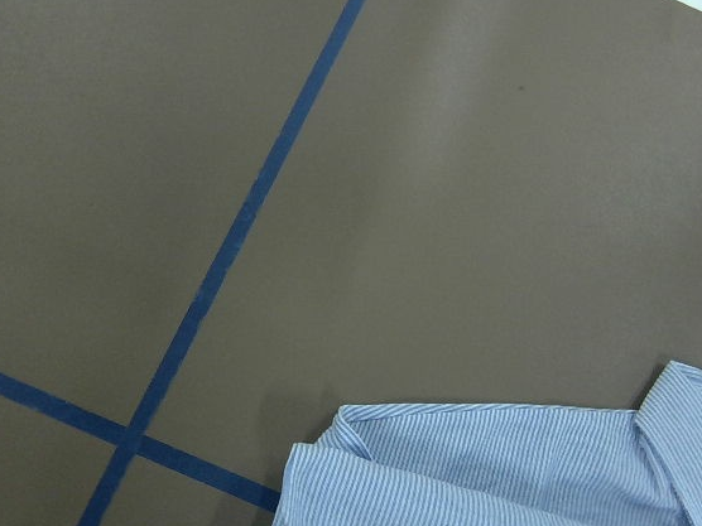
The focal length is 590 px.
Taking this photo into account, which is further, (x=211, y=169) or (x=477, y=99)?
(x=477, y=99)

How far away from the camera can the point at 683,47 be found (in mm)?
393

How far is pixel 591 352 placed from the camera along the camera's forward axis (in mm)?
328

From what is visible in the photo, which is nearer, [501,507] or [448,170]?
[501,507]

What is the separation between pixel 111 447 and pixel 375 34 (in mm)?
285

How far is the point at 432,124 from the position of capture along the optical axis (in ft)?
1.19

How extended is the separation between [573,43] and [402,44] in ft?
0.38

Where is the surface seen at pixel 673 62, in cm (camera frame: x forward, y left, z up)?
(38.9, -21.6, 13.4)

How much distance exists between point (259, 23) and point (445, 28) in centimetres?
11.8

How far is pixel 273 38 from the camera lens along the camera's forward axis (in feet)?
1.21

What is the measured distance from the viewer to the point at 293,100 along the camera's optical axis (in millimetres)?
359

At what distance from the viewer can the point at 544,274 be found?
13.35 inches

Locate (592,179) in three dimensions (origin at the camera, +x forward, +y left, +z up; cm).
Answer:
(36.0, -14.9, 5.1)

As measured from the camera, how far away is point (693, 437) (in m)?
0.32

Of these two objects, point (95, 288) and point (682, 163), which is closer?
point (95, 288)

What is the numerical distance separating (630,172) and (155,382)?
305 millimetres

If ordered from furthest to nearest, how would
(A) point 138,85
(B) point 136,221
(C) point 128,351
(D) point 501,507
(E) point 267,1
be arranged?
1. (E) point 267,1
2. (A) point 138,85
3. (B) point 136,221
4. (C) point 128,351
5. (D) point 501,507

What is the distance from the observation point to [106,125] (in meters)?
0.34

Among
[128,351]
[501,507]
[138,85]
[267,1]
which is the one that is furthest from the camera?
[267,1]

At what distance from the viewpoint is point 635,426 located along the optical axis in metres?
0.32

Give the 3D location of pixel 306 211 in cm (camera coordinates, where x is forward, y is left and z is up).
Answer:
(33.9, 2.6, 3.0)

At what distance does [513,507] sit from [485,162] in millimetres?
197

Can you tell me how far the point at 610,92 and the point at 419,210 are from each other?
154 millimetres
